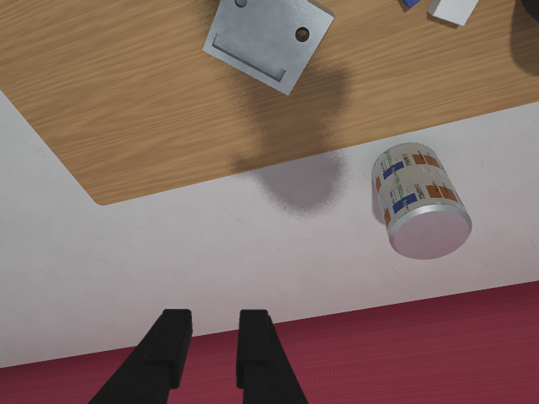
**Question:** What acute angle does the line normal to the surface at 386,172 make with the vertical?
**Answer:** 90 deg.

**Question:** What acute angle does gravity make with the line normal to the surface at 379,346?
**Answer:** 90 deg.

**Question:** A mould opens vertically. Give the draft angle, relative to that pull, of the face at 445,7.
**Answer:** 90 deg.

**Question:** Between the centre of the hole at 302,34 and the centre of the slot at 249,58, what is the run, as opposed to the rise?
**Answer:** 2.0 in.

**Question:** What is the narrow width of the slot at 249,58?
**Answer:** 0.5 in.

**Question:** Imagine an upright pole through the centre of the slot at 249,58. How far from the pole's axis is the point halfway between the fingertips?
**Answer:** 1.4 in.

